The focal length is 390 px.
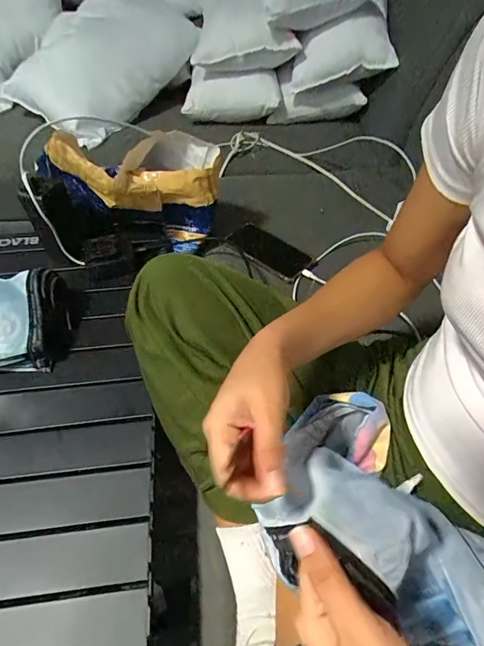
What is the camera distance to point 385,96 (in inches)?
38.17

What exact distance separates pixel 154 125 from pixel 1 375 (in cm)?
87.1

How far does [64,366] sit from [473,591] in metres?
0.506

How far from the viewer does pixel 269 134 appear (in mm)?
1032

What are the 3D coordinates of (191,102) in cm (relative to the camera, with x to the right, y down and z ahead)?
(-12.7, -55.8, 98.7)

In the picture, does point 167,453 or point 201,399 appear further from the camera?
point 167,453

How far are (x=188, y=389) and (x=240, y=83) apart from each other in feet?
2.889

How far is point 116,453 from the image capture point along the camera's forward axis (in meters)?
0.461

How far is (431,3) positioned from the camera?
0.851 meters

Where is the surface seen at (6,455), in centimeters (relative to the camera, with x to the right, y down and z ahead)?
(-27.7, 15.5, 45.7)

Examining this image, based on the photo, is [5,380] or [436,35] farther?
[436,35]

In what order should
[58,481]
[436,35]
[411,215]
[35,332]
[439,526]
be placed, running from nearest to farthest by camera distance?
1. [439,526]
2. [411,215]
3. [58,481]
4. [35,332]
5. [436,35]

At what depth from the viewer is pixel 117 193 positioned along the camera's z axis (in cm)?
61.2

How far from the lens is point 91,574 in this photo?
0.385 m

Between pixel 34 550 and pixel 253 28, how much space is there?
3.871 ft

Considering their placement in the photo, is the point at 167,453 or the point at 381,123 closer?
the point at 167,453

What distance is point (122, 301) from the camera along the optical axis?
24.37 inches

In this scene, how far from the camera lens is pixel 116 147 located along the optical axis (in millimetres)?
1027

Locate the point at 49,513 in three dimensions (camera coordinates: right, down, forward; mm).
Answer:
(-207, 204, 418)

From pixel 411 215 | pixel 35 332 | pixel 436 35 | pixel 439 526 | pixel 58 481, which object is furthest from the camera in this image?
pixel 436 35

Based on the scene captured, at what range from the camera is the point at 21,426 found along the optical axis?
48.4 centimetres

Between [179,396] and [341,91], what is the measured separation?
0.933 meters

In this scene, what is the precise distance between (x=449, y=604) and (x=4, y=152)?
4.293 ft
